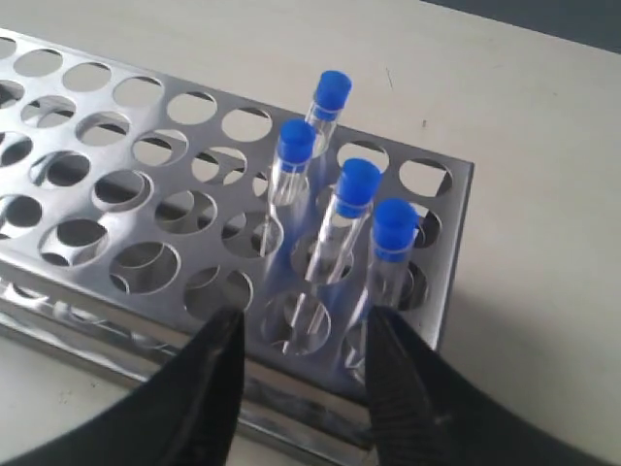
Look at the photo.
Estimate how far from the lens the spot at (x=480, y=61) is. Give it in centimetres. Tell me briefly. Looks like 40.6 cm.
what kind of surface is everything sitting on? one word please table
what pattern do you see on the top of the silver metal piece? rows of round holes
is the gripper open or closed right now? the gripper is open, with a gap between its two dark fingers.
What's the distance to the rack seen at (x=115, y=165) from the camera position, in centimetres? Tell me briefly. 17.8 cm or so.
